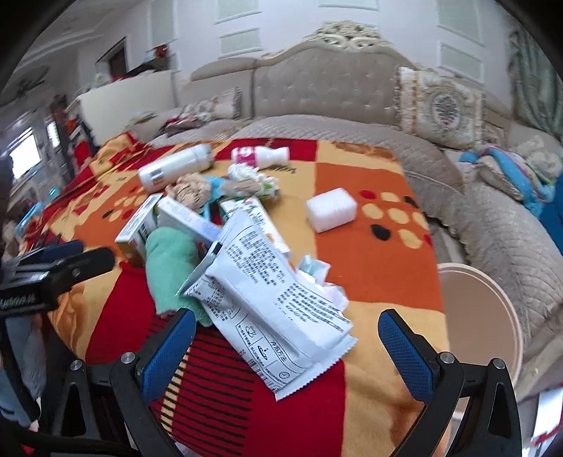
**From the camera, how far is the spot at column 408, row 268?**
21.6 centimetres

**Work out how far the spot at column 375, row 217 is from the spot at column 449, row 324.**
32.6 centimetres

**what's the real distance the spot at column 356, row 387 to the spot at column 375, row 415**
2.9 centimetres

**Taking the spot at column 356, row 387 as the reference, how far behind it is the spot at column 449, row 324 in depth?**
22.0 centimetres

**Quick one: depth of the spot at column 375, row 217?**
28.3 centimetres

